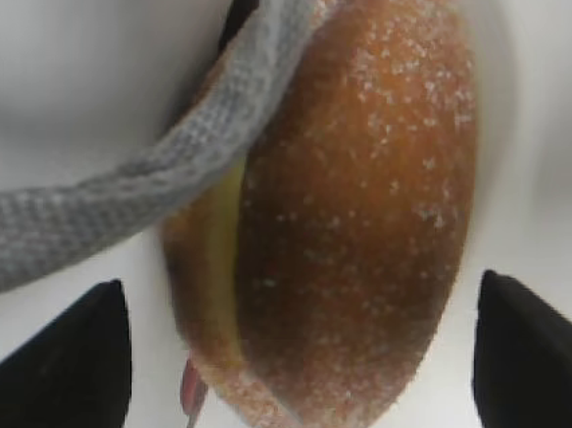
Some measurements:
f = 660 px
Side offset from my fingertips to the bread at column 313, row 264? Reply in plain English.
0.1 in to the right, more or less.
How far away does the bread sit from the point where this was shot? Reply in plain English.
I'd say 4.7 in.
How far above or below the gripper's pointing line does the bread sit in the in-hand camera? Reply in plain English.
A correction of 0.4 in up.
